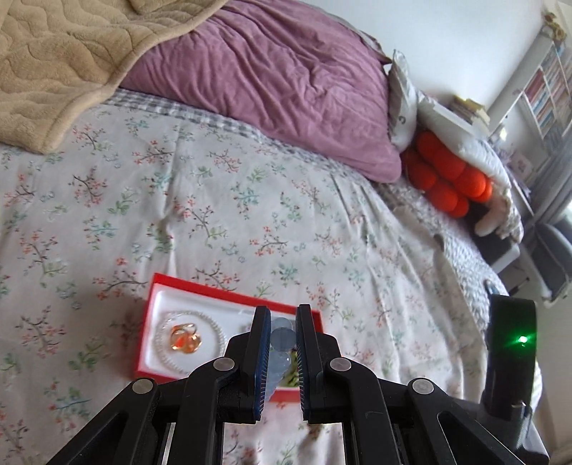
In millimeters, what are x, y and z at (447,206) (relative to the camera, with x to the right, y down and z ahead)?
(585, -123, 821)

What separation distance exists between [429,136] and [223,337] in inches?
36.69

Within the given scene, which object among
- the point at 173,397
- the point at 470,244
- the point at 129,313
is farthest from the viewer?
the point at 470,244

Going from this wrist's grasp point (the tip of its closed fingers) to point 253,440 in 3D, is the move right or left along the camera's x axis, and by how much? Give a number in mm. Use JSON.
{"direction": "left", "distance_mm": 32}

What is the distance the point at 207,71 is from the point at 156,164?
0.292 m

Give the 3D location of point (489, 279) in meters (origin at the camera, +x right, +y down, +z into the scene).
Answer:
(0.663, 0.129, 0.661)

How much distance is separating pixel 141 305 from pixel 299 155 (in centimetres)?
46.5

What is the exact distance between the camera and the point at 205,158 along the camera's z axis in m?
0.376

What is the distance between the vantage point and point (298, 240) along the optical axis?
412mm

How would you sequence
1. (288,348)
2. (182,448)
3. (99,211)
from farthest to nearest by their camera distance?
1. (99,211)
2. (288,348)
3. (182,448)

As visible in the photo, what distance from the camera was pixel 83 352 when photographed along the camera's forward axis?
0.168 meters

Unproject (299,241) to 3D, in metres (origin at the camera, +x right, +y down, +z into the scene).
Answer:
(0.020, 0.002, 0.414)

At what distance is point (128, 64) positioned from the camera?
13.86 inches

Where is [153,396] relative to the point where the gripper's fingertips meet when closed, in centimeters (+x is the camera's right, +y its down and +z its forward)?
(-3.8, 1.0, -7.2)

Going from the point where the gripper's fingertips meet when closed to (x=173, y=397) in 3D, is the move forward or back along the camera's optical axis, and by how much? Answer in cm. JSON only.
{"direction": "back", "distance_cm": 6.6}

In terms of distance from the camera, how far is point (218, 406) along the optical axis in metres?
0.061

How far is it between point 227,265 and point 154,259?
92mm

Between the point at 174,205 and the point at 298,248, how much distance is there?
0.196 meters

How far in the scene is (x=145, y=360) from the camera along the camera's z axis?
0.564 ft

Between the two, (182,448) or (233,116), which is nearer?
(182,448)

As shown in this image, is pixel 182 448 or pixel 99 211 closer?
pixel 182 448

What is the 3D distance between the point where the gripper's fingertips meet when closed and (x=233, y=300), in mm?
133

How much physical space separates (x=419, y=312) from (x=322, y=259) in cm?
23.1

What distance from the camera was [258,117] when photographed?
0.554m

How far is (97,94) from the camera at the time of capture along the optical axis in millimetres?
315

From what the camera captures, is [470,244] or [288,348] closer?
[288,348]

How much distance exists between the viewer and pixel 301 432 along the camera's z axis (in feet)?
0.741
